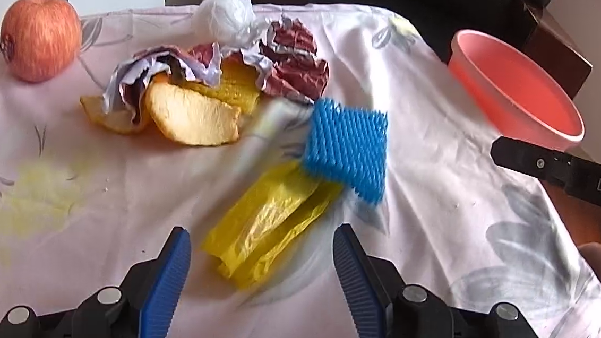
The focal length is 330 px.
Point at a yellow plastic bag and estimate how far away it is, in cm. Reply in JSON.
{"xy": [282, 203], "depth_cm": 17.1}
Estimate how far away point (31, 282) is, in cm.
13.6
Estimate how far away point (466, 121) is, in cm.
27.3
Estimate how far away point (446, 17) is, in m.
0.901
